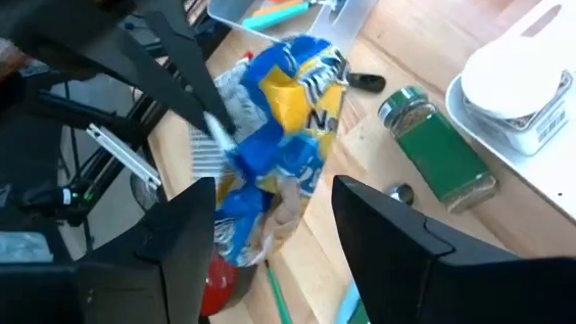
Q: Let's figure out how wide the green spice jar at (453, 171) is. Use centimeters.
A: 3.9 cm.
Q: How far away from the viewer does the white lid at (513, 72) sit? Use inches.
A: 7.2 in.
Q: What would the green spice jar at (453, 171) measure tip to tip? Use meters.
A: 0.108 m.
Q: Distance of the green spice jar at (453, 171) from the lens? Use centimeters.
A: 25.1 cm.
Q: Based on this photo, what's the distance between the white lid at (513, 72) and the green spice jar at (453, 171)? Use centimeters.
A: 9.2 cm.
